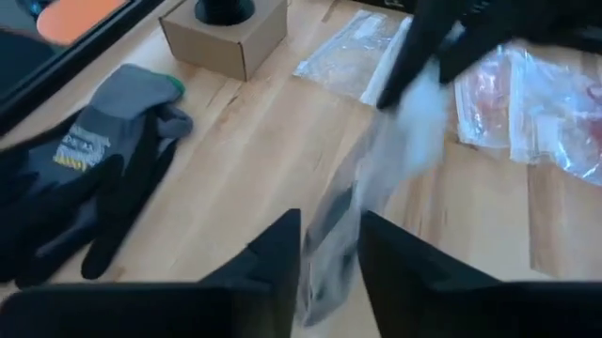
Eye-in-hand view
So, is the small cardboard box seen at (229,50) currently right of my fingers? Return a boolean.
=> False
From the camera's view, to reach the small cardboard box seen at (229,50), which way must the glove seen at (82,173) travel horizontally?
=> Right
Which way in the image should the gripper move, vertically, to back off from the small cardboard box seen at (229,50)? Reply with up or down.
=> Down
Say whether the glove appears up or down from the small cardboard box seen at (229,50) in the image.
=> Down
